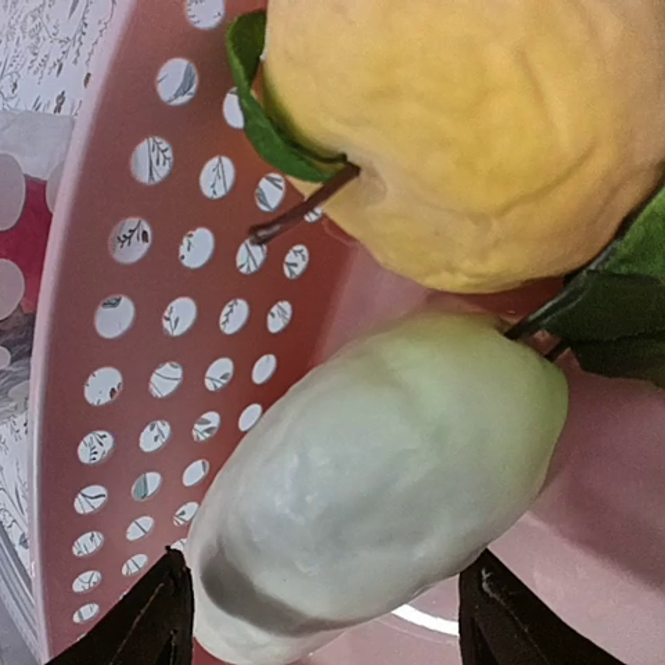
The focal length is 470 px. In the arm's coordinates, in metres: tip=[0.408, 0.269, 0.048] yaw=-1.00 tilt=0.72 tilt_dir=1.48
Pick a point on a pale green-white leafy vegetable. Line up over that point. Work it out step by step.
Pale green-white leafy vegetable: pixel (406, 450)
Spot straight below the gripper: (324, 571)
Error right in the picture ≈ 0.023 m
Error up in the picture ≈ 0.034 m
Picture right, in the arm's axes = (cos(yaw), sin(yaw)) = (cos(-1.00), sin(-1.00)) = (0.540, -0.841)
Picture up, in the arm's axes = (-sin(yaw), cos(yaw)) = (0.841, 0.540)
Move = error right · picture right + error up · picture up = 0.023 · (0.540, -0.841) + 0.034 · (0.841, 0.540) = (0.041, -0.001) m
Target = tip + move = (0.408, 0.269) + (0.041, -0.001) = (0.449, 0.268) m
Distance to move = √(0.041² + (-0.001)²) = 0.041 m
Lined up to begin with (within 0.02 m)? 0.041 ≥ 0.02, so no
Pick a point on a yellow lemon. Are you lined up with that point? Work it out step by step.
Yellow lemon: pixel (507, 128)
Spot straight below the gripper: (324, 571)
Error right in the picture ≈ 0.044 m
Error up in the picture ≈ 0.075 m
Picture right, in the arm's axes = (cos(yaw), sin(yaw)) = (cos(-1.00), sin(-1.00)) = (0.540, -0.841)
Picture up, in the arm's axes = (-sin(yaw), cos(yaw)) = (0.841, 0.540)
Move = error right · picture right + error up · picture up = 0.044 · (0.540, -0.841) + 0.075 · (0.841, 0.540) = (0.087, 0.003) m
Target = tip + move = (0.408, 0.269) + (0.087, 0.003) = (0.495, 0.272) m
Distance to move = √(0.087² + 0.003²) = 0.087 m
Lined up (within 0.02 m)? 0.087 ≥ 0.02, so no
